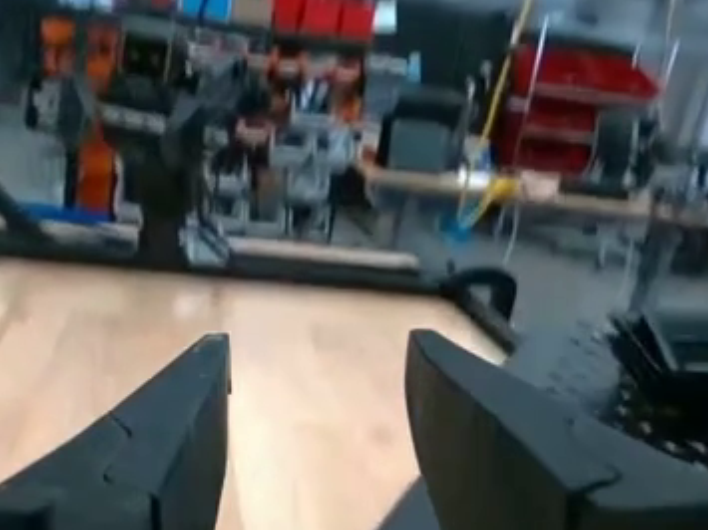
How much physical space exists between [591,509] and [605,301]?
4059mm

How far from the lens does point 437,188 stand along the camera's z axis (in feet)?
8.036

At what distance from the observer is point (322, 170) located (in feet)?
7.789

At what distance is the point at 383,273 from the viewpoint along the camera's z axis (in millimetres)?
842

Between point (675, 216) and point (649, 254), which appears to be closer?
point (675, 216)

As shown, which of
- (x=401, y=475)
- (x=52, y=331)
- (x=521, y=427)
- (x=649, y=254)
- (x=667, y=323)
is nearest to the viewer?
(x=521, y=427)

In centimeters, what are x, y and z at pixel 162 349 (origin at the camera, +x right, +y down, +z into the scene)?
(-16.9, 7.5, 55.5)

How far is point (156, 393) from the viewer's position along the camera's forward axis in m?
0.078

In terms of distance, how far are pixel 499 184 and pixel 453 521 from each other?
2.465 metres

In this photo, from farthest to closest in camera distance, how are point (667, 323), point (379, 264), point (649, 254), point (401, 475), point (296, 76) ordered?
point (649, 254), point (296, 76), point (379, 264), point (401, 475), point (667, 323)

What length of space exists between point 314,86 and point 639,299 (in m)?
1.801

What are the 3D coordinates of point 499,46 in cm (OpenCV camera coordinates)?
(104.3, -160.3, 491.1)

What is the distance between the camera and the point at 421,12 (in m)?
4.804

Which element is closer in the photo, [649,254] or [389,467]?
[389,467]

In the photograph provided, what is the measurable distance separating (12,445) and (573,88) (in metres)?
4.927

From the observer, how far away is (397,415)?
0.536 m

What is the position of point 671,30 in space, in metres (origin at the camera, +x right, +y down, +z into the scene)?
(2.272, -1.710, 5.053)

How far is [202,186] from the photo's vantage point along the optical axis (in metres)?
0.749

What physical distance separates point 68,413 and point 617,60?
5076 millimetres

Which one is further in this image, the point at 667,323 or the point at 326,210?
the point at 326,210

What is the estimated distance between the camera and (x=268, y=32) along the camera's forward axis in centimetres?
219.8

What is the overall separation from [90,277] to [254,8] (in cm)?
173.2

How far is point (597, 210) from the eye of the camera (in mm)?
2625
